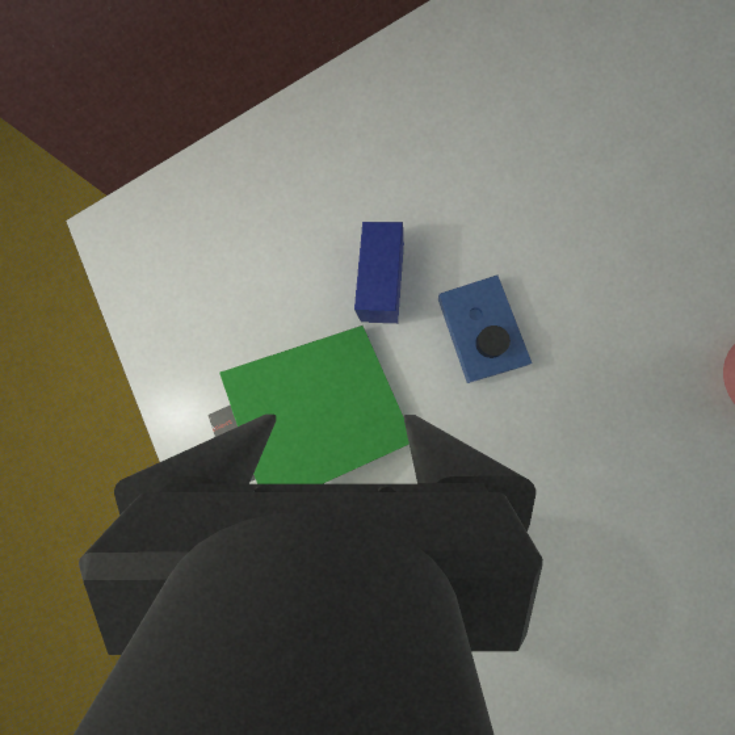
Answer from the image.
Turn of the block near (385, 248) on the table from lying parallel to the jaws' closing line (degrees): 85 degrees
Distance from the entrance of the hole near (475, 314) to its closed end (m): 0.005 m
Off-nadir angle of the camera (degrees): 11 degrees
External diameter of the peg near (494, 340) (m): 0.027 m
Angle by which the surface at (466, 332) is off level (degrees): 0 degrees
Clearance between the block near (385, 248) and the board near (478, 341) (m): 0.037 m
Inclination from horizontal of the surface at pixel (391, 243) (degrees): 0 degrees
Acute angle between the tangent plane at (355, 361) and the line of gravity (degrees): 70 degrees
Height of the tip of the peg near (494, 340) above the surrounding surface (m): 0.012 m
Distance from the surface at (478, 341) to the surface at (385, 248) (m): 0.118 m
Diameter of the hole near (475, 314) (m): 0.012 m
